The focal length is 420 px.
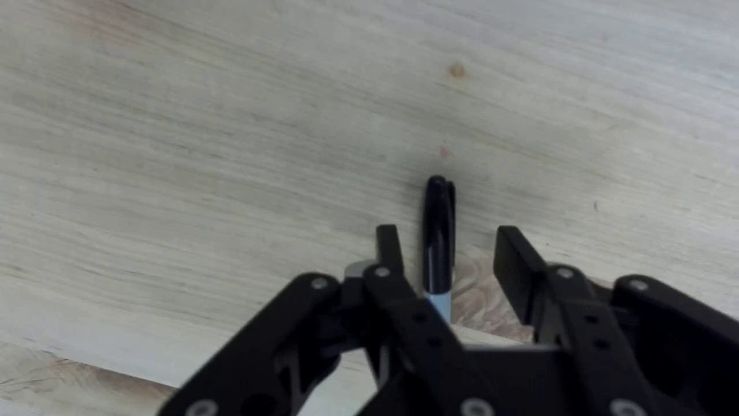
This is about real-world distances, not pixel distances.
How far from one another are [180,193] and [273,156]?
0.047 meters

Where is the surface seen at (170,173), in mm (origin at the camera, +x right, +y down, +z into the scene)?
(-87, -15, 182)

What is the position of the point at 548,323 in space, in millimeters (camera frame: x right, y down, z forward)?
(47, 30, 113)

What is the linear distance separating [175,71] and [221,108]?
2.2 centimetres

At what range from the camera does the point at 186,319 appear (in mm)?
210

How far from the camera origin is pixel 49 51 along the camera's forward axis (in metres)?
0.167

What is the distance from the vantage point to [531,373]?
89mm

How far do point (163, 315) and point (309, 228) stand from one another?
0.091 metres

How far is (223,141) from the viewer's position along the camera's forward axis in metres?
0.175

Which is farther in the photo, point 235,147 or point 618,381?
point 235,147

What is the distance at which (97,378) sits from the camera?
0.753 ft

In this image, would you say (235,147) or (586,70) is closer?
(586,70)

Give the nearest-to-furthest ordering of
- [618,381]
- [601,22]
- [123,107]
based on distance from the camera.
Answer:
[618,381]
[601,22]
[123,107]

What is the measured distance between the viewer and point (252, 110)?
169 mm

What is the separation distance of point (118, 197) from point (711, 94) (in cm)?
24.1

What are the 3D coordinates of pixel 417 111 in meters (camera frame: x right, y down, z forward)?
(0.017, -0.038, 0.164)

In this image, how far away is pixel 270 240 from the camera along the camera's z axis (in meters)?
0.190

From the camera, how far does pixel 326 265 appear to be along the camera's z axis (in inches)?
7.58

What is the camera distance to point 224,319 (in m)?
0.208

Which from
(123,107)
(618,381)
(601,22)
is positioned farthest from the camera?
(123,107)

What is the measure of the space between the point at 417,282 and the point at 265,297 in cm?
7.3

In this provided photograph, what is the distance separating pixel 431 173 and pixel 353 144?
0.034m
